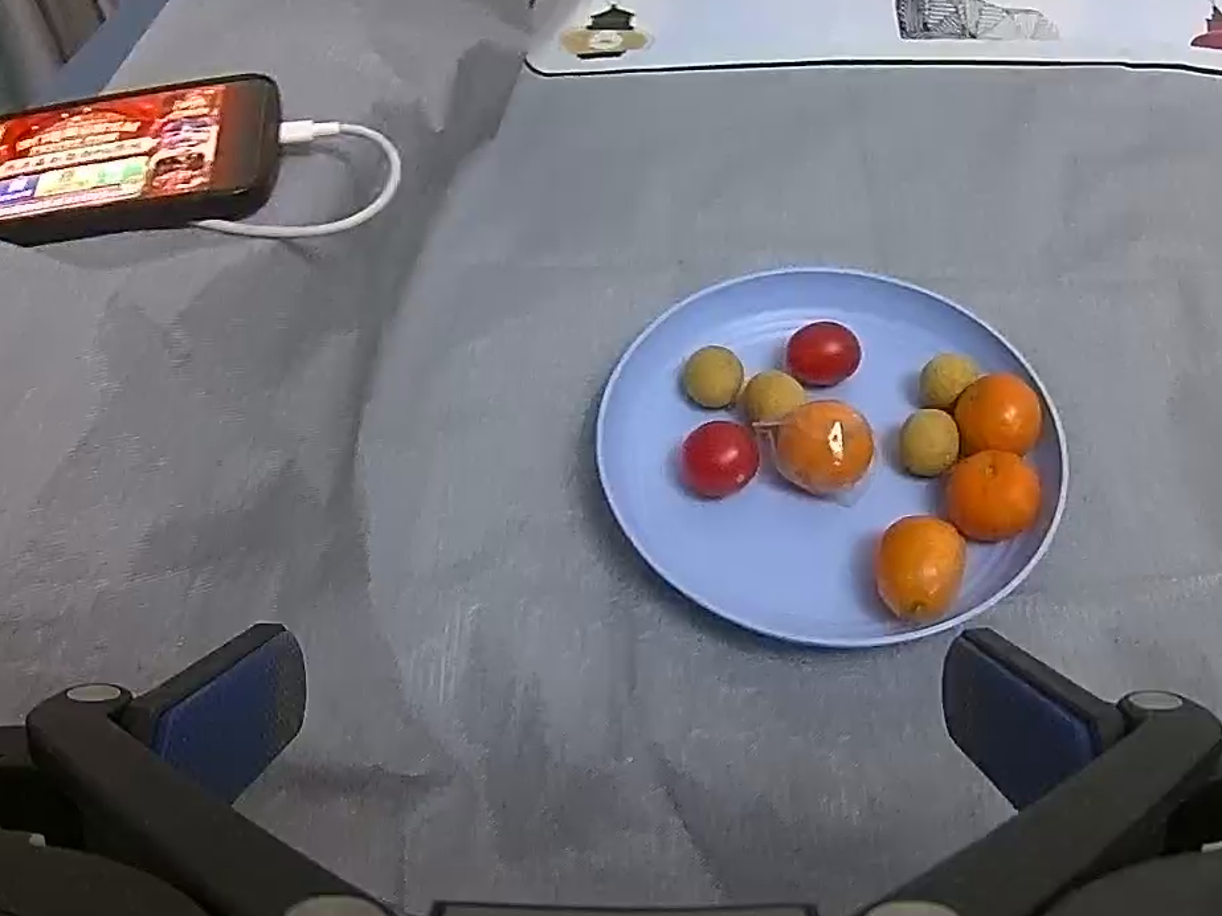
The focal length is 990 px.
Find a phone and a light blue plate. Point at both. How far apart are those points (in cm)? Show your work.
Phone: at (183, 148), depth ≈ 32.8 cm
Light blue plate: at (779, 561), depth ≈ 38.6 cm
Difference in the image plane ≈ 27.3 cm
Depth difference = 38.6 - 32.8 = 5.8 cm
Distance = √(difference in the image plane² + depth difference²) = √(27.3² + 5.8²) = 27.9 cm
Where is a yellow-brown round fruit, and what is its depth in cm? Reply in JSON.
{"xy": [926, 436], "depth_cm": 40.0}
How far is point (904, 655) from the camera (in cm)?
35.5
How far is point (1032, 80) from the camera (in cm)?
59.7
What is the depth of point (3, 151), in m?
0.322
